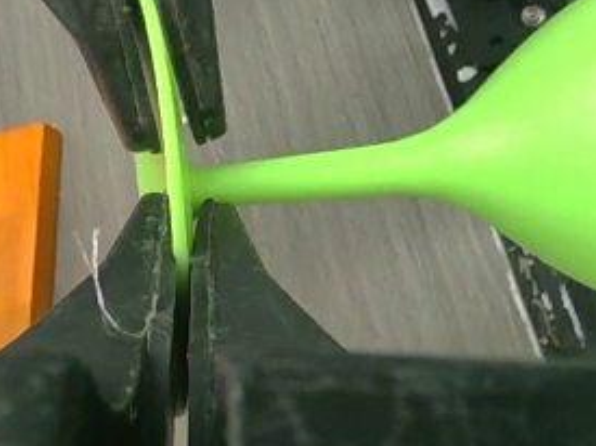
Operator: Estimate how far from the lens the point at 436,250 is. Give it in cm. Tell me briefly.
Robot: Its depth is about 42.2 centimeters.
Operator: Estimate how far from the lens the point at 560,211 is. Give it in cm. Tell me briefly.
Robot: Its depth is about 14.6 centimeters.
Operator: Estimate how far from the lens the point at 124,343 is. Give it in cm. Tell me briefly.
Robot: Its depth is about 8.5 centimeters.
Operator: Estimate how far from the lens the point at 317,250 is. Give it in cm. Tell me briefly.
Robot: Its depth is about 44.6 centimeters.
